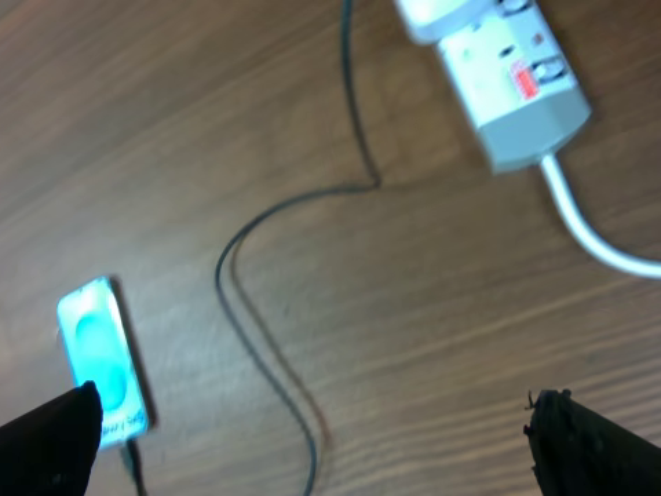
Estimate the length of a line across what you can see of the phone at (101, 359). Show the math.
Real size ≈ 14.5 cm
Edge pixels: (82, 287), (124, 441)
Apparent size = √((124 - 82)² + (441 - 287)²) = 160 px
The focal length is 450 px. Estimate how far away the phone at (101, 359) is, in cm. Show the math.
Distance = focal length × real size / apparent size = 450 × 14.5 / 160 = 40.8 cm
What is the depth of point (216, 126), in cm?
40.0
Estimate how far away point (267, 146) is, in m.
0.380
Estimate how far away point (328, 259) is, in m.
0.350
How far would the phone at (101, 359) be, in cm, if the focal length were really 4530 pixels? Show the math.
Distance = focal length × real size / apparent size = 4530 × 14.5 / 160 = 410.5 cm
